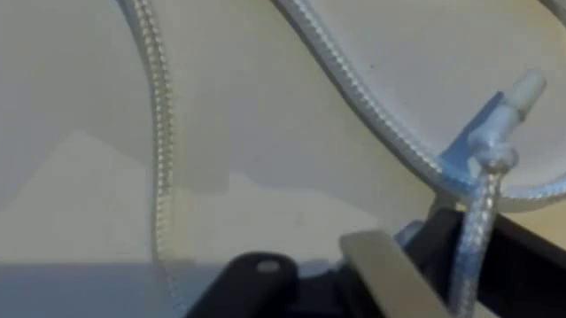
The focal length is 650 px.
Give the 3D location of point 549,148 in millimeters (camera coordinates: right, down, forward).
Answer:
(74, -3, 174)

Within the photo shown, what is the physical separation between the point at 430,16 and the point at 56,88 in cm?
10.5

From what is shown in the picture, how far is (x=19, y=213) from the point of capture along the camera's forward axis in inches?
7.66

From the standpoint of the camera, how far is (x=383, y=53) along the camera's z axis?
0.18 m

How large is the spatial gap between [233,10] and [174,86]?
2.7cm

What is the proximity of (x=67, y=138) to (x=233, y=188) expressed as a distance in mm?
48

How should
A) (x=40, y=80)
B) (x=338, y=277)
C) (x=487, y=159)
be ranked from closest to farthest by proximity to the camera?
1. (x=338, y=277)
2. (x=487, y=159)
3. (x=40, y=80)

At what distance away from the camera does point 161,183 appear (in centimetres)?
18.9

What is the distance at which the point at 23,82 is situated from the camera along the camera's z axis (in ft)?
0.62

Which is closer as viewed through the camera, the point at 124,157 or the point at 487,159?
the point at 487,159

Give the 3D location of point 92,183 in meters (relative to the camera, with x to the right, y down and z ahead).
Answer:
(-0.054, 0.007, 0.191)

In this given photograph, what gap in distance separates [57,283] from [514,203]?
13.3 centimetres

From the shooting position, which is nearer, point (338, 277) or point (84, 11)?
point (338, 277)

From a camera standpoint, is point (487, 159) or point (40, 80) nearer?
point (487, 159)

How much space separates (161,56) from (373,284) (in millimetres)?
98

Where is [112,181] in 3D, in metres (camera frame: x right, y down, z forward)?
(-0.048, 0.006, 0.190)

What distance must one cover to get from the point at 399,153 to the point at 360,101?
19 mm

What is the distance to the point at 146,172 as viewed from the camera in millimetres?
189

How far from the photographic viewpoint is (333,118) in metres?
0.18

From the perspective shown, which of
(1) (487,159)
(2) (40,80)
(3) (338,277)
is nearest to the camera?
(3) (338,277)

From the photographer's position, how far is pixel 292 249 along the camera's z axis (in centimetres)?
18.8

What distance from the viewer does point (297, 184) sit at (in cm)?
18.5

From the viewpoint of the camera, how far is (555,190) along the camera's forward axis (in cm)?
17.0
